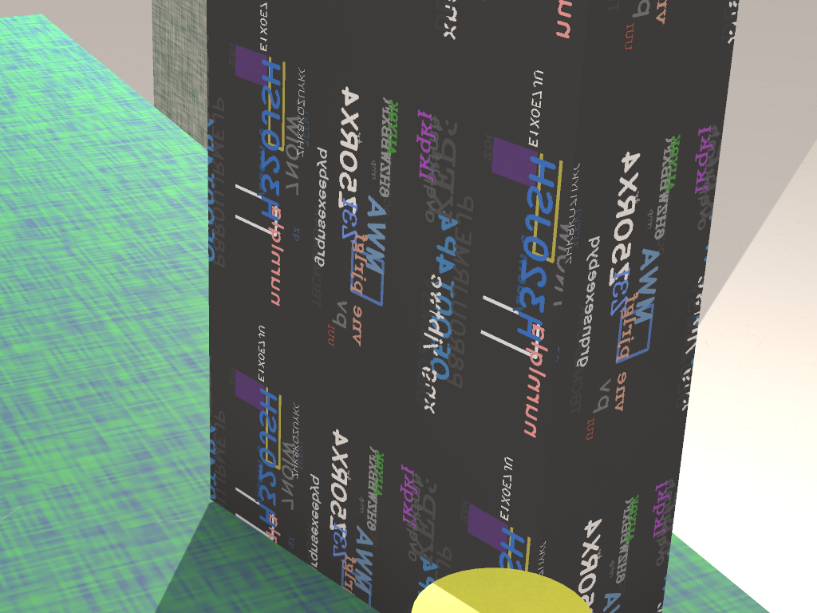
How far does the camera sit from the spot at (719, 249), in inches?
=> 119 in
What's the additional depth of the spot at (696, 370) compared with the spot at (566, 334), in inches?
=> 83 in
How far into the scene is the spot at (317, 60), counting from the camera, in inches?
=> 18 in
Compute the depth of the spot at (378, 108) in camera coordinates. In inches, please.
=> 18 in
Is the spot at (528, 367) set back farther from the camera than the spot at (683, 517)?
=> no
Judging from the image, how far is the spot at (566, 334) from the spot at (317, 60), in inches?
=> 4 in
